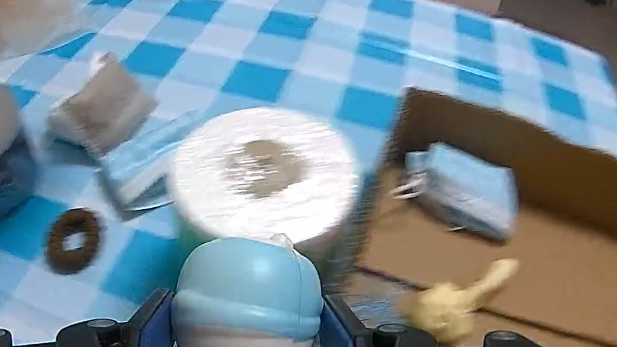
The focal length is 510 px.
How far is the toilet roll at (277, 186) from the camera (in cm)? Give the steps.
Real size ≈ 9.8 cm
Endpoints: (170, 169), (356, 200)
Size in the image = √((356 - 170)² + (200 - 169)²) = 189 px
Depth = focal length · real size / size in the image = 510 · 9.8 / 189 = 26.4 cm
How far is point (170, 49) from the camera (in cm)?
51.3
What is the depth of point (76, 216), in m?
0.349
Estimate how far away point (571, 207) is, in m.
0.354
